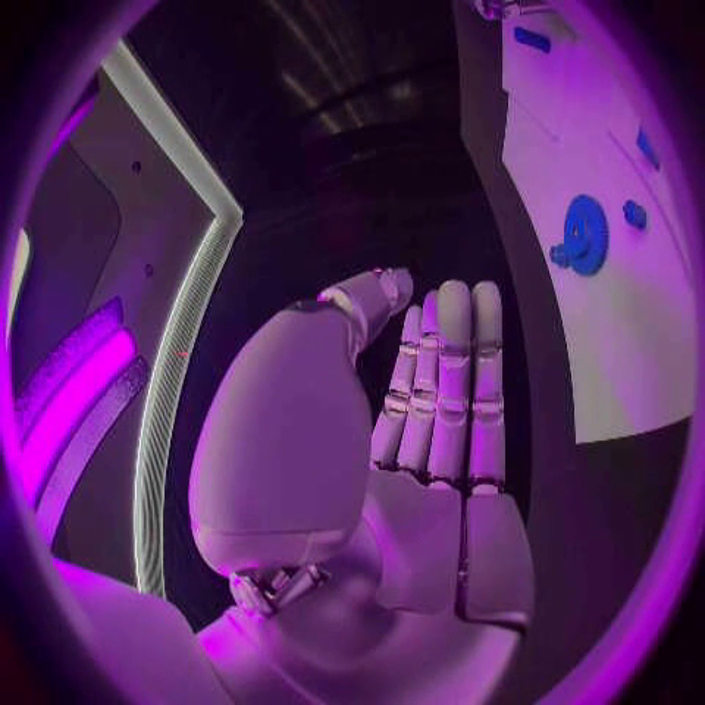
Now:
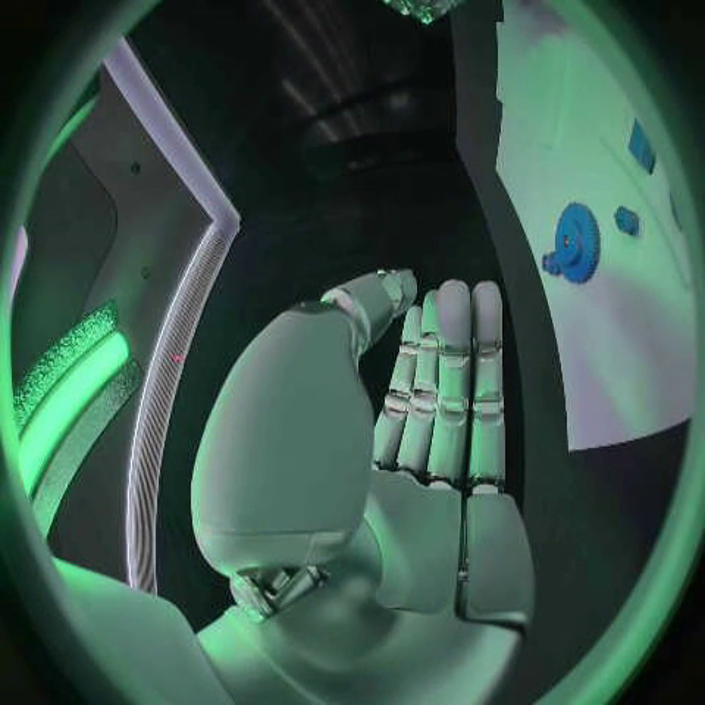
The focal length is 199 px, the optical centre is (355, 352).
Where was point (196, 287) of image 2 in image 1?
[199, 283]
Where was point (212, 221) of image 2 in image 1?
[214, 216]
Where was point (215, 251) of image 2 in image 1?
[217, 247]
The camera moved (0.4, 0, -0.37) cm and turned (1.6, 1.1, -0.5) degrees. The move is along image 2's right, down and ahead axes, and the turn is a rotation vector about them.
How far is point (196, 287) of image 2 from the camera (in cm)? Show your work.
Match in image 1: (199, 283)
Lens distortion: too large to triangulate
Estimated depth ≈ 129.1 cm
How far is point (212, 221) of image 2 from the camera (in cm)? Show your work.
Match in image 1: (214, 216)
Lens distortion: too large to triangulate
Estimated depth ≈ 136.3 cm
